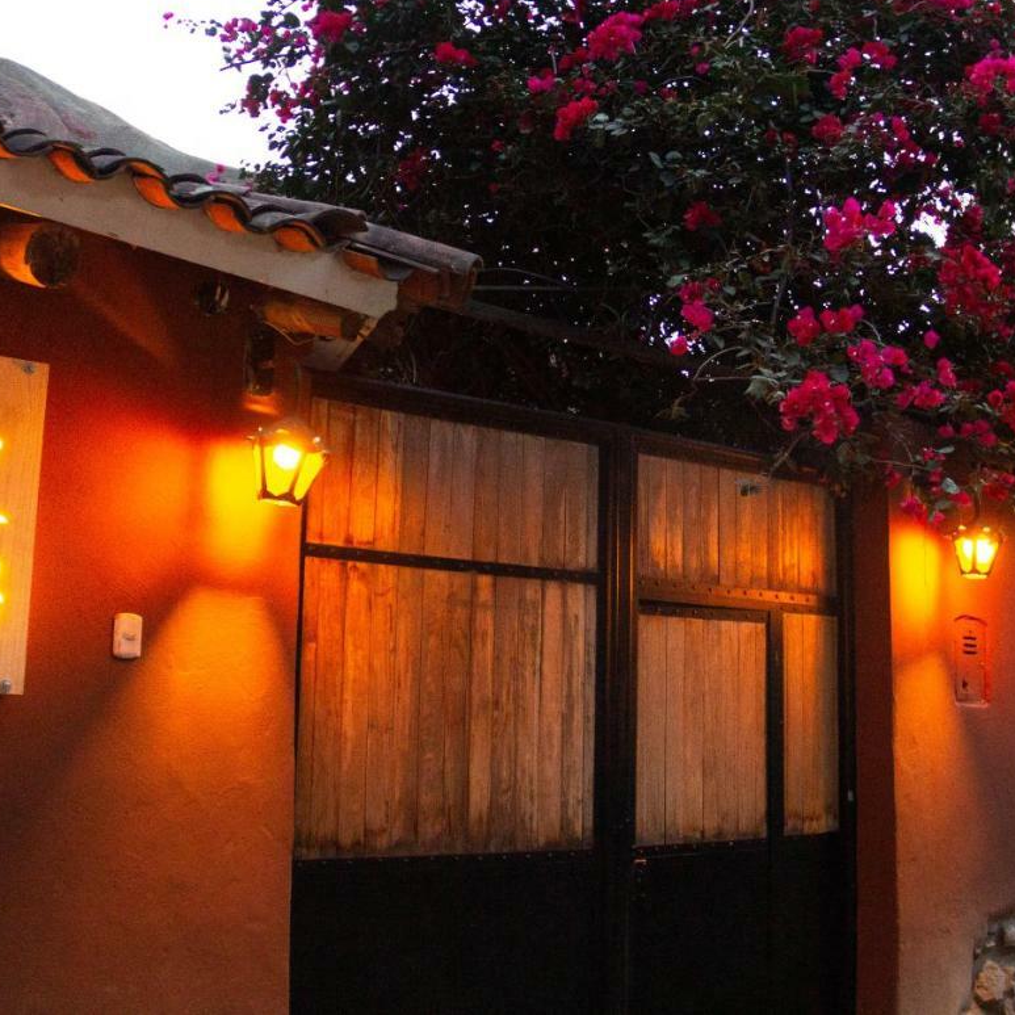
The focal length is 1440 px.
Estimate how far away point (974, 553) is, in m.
7.34
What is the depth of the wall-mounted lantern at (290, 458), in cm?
450.0
